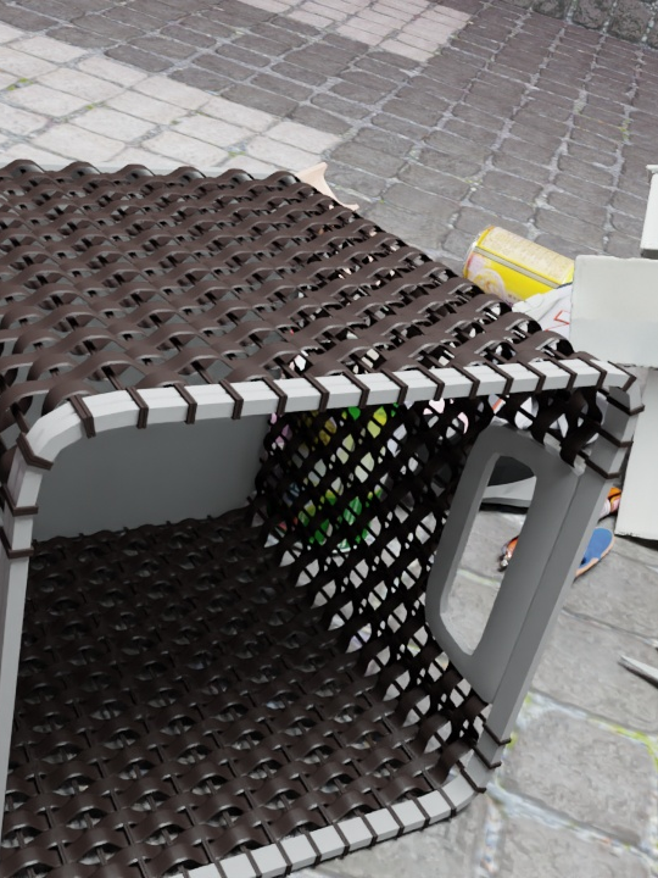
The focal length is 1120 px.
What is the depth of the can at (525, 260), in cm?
104.4
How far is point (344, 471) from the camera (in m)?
0.64
